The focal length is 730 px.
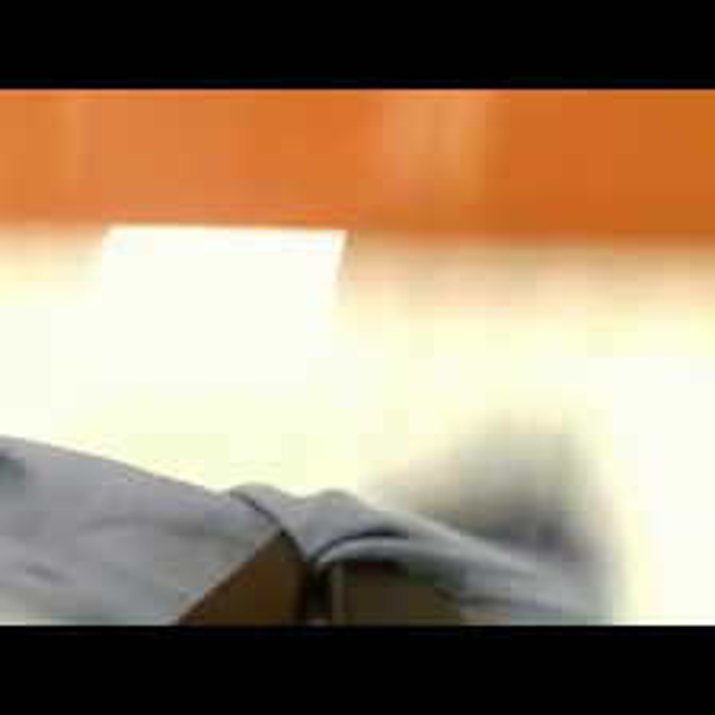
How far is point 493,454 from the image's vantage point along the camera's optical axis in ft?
1.932

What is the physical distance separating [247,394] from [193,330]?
3.02 inches

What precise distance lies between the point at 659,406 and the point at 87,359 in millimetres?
465

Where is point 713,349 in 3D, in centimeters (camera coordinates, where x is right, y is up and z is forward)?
(31.8, 3.8, 57.9)

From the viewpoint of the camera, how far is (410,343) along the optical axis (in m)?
0.654

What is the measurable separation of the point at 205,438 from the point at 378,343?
7.03 inches

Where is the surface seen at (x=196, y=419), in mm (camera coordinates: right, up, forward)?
(-102, -20, 654)

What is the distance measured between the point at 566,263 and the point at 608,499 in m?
0.191

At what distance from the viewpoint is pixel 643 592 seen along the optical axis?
516 mm

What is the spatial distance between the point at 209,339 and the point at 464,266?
0.750 ft

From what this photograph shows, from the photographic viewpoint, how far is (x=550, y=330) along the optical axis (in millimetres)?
623

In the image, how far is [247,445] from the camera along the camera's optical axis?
0.659 m

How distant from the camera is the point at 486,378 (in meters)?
0.619

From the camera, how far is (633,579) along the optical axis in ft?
1.712

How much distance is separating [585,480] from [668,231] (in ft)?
0.653

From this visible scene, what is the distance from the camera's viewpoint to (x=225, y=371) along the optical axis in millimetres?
656

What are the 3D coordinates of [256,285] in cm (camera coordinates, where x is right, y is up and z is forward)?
(-4.6, 9.6, 63.1)

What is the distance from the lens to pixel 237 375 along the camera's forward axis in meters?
0.660
